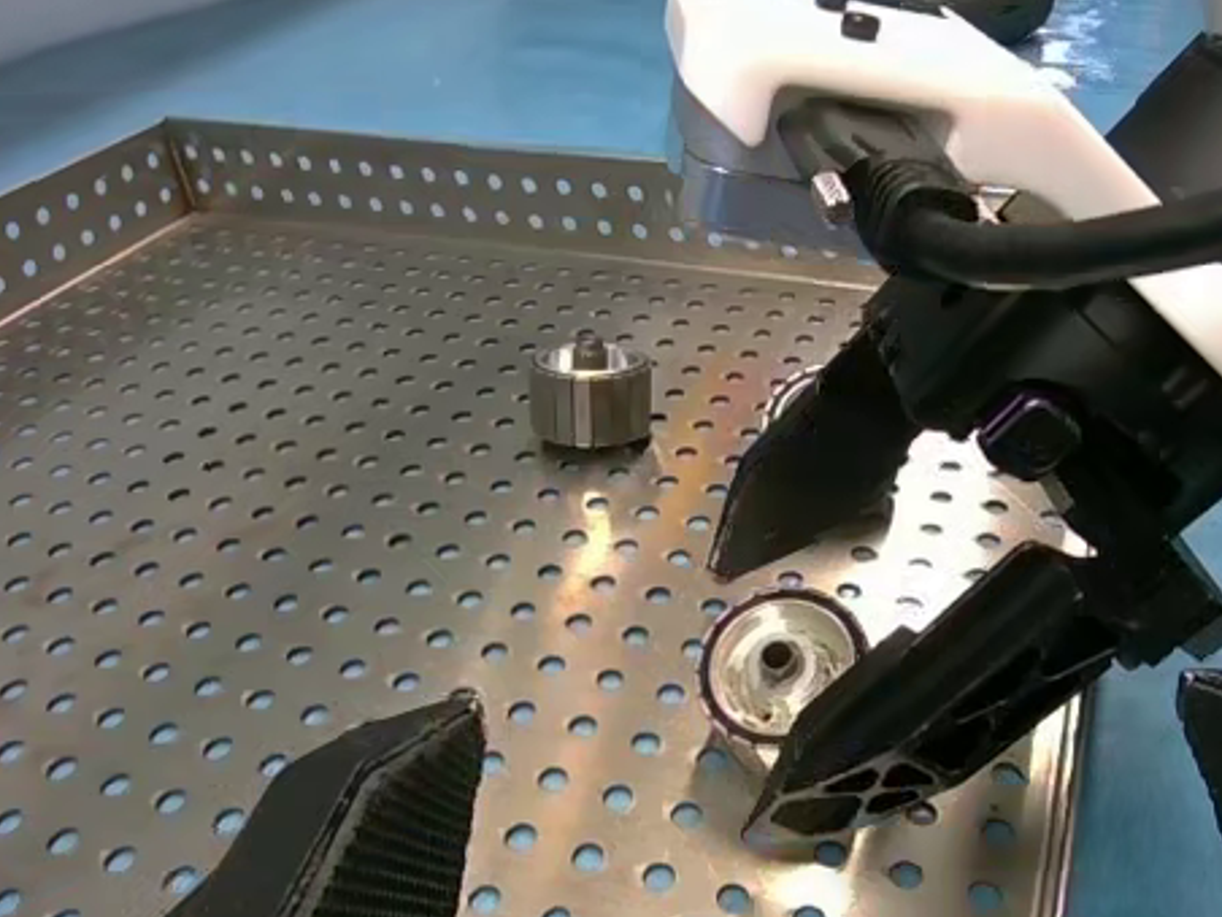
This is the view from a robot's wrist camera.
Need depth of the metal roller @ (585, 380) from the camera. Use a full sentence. The range from the camera to the metal roller @ (585, 380) is 11.3 inches.
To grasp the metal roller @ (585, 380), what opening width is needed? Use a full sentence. The metal roller @ (585, 380) is roughly 1.3 inches across.
